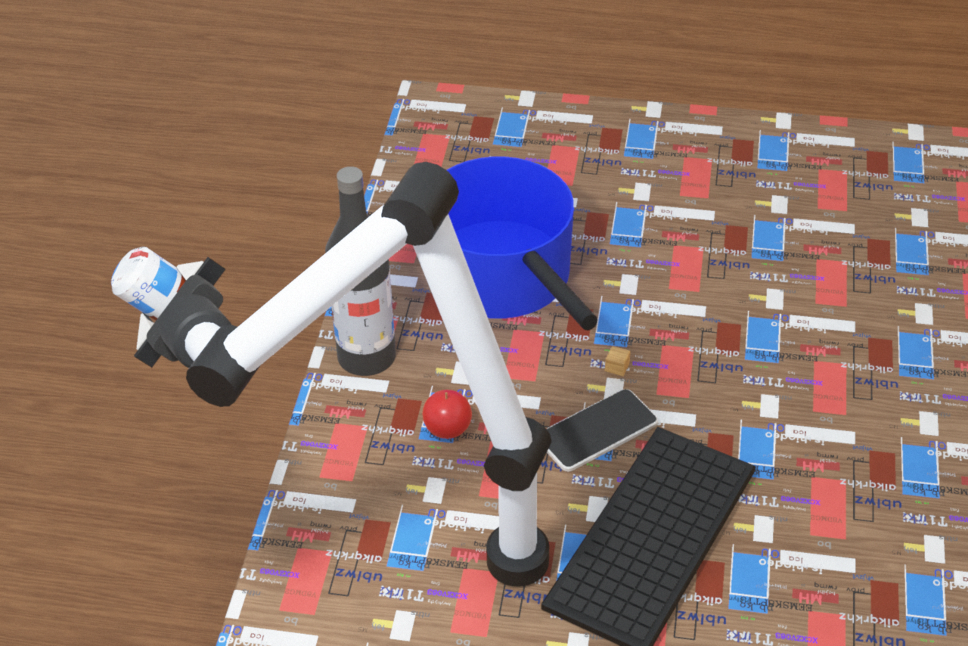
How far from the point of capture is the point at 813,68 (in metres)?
3.813

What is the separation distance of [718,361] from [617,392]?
0.482 feet

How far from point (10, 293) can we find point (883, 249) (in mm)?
1870

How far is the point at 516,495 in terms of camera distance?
172.7 cm

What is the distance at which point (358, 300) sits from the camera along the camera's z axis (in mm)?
1964

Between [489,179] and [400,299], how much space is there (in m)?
0.210

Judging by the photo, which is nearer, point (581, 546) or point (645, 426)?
point (581, 546)

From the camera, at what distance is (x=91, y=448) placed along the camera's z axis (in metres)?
3.002

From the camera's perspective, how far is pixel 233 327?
61.52 inches

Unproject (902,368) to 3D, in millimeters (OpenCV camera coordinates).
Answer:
(534, 57, 2055)

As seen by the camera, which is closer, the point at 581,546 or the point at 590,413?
the point at 581,546

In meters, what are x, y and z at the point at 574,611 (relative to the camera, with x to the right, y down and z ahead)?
(0.100, 0.319, 1.781)

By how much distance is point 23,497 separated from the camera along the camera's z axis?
2922 mm

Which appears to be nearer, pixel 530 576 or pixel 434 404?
pixel 530 576

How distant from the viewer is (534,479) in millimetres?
1723

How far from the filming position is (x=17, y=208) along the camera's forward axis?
349.4cm

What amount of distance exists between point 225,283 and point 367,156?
0.491 meters
